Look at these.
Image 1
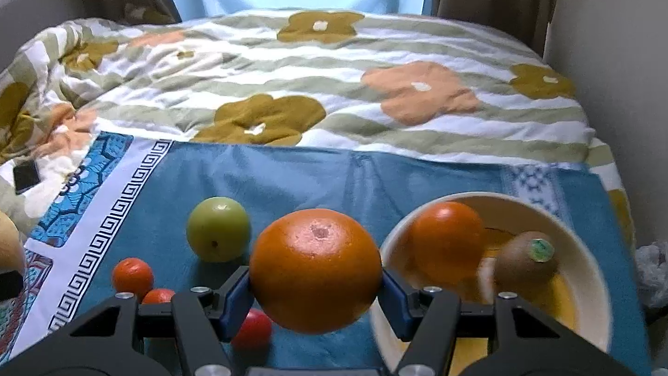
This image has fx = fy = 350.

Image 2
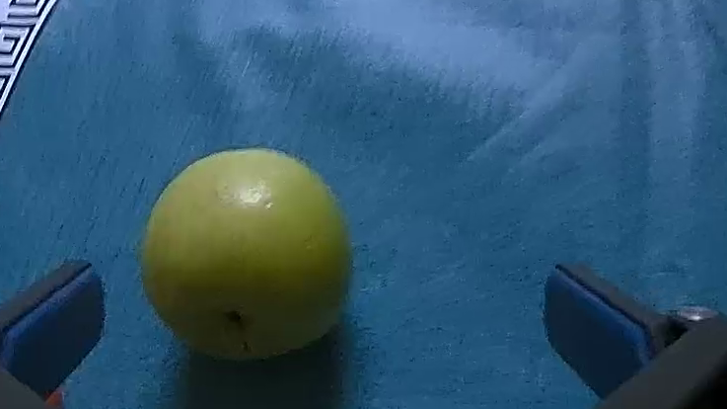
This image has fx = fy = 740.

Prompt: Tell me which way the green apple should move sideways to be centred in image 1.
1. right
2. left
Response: 1. right

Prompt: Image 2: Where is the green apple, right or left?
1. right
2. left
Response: 2. left

